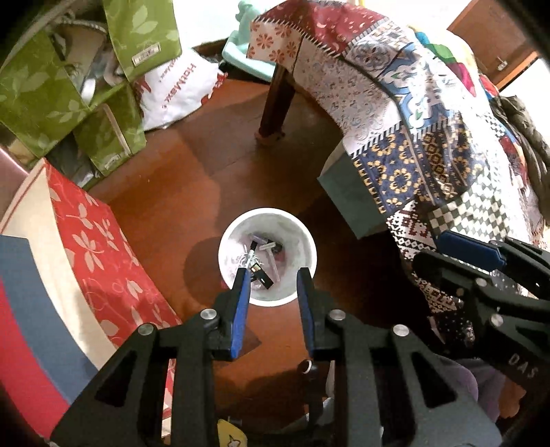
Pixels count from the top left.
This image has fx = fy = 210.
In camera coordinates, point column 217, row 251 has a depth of 0.55 metres.
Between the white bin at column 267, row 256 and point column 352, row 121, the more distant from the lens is the white bin at column 267, row 256.
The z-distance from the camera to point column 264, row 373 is 0.49 metres.
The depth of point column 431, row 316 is 0.34 metres.
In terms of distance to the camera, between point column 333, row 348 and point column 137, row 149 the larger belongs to point column 137, row 149.
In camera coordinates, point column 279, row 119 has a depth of 0.58 metres.
